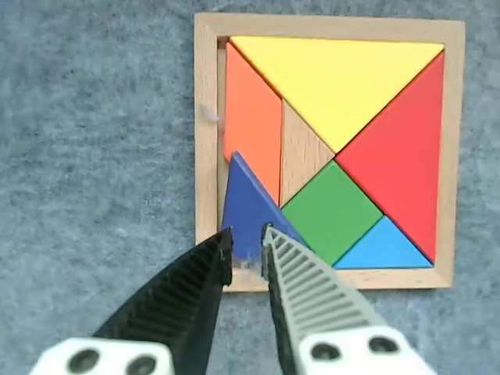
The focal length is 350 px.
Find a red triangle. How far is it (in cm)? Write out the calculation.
Pixel: (391, 159)
Edges: (340, 152), (438, 157)
Size in the image = √((438 − 340)² + (157 − 152)²) = 98 px
Real size ≈ 4.5 cm
Distance from the camera = focal length × real size / size in the image = 350 × 4.5 / 98 = 16.1 cm
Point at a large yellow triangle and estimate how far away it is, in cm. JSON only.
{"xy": [337, 82], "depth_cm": 15.5}
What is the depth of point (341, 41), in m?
0.154
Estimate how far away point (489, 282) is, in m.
0.175
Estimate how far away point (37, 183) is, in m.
0.161
